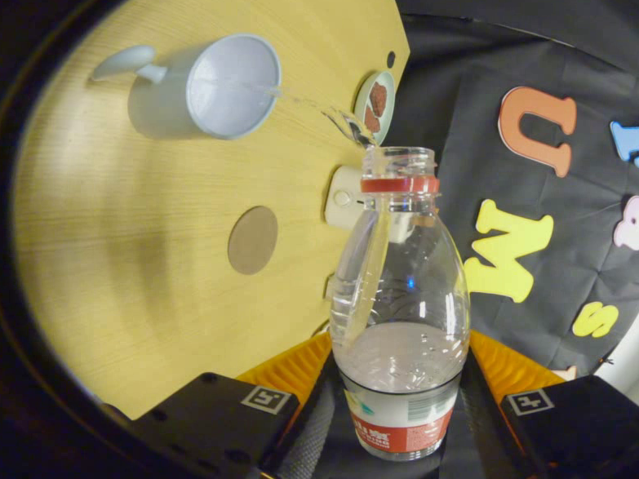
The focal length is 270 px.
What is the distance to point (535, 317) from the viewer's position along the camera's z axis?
706 mm

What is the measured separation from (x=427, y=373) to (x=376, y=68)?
64.5 centimetres

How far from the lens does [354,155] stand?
23.09 inches

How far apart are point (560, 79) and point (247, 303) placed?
116.1cm

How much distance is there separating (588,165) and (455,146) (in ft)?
1.69

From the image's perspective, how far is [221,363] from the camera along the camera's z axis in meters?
0.37

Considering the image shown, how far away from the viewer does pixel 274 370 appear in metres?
0.10

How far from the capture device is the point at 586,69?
1.228 ft

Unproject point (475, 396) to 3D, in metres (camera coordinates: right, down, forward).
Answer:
(0.056, 0.076, 0.078)

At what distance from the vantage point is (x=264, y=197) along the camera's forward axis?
0.37m

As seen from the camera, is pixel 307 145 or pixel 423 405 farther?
pixel 307 145

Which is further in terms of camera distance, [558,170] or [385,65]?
[558,170]

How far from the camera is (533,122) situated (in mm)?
563

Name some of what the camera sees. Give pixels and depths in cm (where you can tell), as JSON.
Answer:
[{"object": "sharp bottle", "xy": [400, 308], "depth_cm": 9.1}, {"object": "table", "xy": [141, 275]}, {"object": "small round dish", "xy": [375, 105], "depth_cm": 53.1}]

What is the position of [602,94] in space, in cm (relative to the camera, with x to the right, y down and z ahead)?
(95.4, -62.9, 38.9)

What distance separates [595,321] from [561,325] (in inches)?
8.09

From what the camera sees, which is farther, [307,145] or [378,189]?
[307,145]

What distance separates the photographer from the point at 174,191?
9.32 inches
